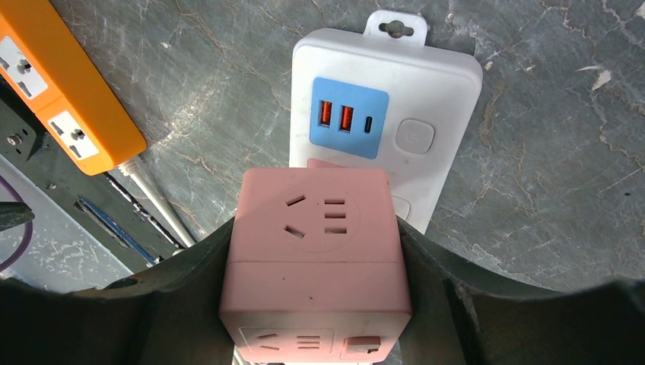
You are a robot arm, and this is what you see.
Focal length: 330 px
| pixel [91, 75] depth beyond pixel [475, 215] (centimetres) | 4 |
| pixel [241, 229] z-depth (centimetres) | 11 |
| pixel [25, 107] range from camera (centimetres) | 28 |
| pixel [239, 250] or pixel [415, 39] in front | pixel [239, 250] |
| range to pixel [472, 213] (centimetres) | 19 |
